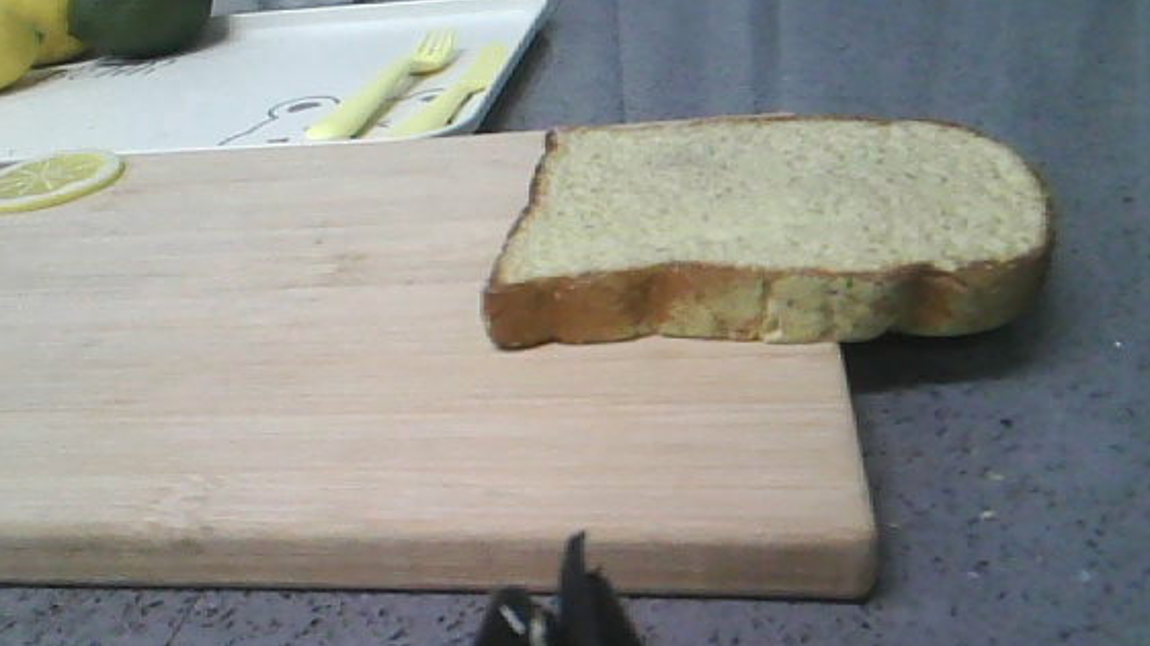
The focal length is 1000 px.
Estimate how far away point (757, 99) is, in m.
0.446
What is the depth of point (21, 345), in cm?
28.9
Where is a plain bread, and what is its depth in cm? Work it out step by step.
Position in the image: (769, 226)
Opposite edges: (510, 233), (1051, 225)
Size in the image = sqrt((1051 - 510)^2 + (233 - 225)^2) = 541 px
True size ≈ 13.6 cm
Distance from the camera = focal length * true size / size in the image = 1000 * 13.6 / 541 = 25.1 cm
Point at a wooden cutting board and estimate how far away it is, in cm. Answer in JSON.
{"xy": [296, 388], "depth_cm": 25.0}
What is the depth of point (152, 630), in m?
0.207
